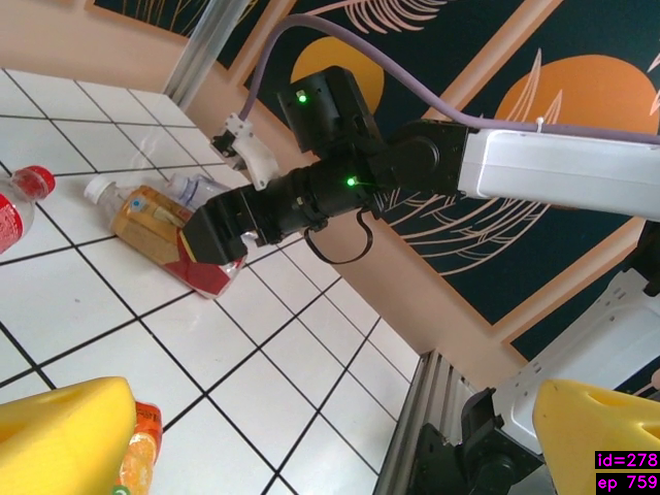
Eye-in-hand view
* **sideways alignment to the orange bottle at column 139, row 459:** Left by 121 mm.
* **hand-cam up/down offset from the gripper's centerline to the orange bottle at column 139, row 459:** Down by 160 mm.
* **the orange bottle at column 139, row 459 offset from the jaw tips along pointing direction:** 100 mm.
